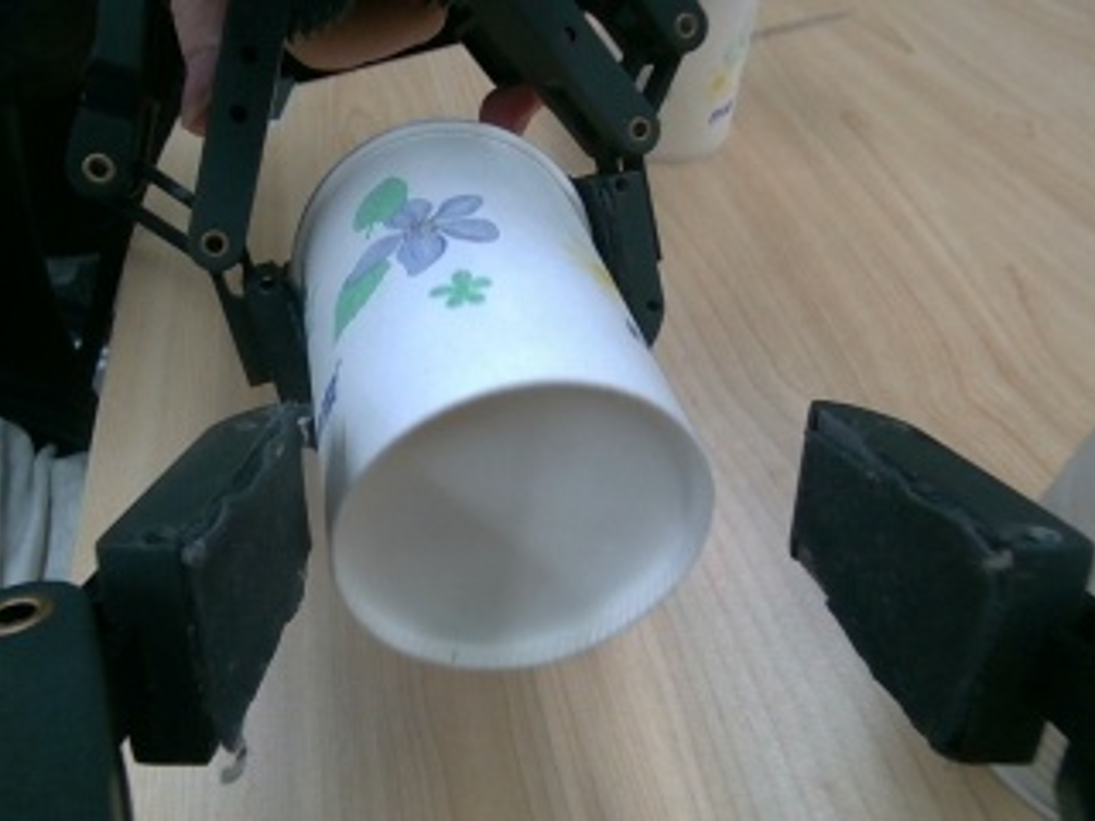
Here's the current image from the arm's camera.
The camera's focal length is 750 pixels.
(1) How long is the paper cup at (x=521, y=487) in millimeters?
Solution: 100
